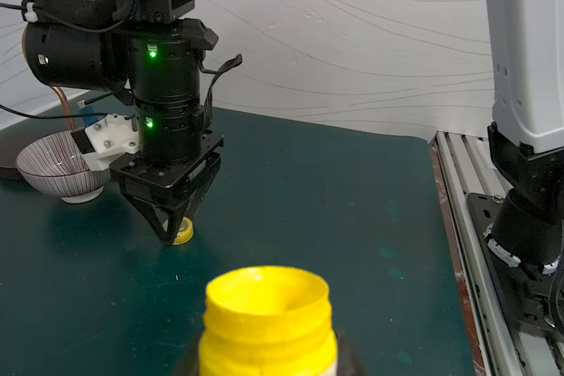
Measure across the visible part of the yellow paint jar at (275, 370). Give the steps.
True size ~ 2.9 cm
Edge pixels: (200, 370), (335, 370)
Size in the image = 335 - 200 = 135 px
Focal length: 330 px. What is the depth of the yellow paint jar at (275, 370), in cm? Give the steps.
Depth = focal length * true size / size in the image = 330 * 2.9 / 135 = 7.1 cm
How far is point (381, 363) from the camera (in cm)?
26.3
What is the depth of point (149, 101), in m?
0.257
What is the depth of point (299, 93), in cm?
66.4
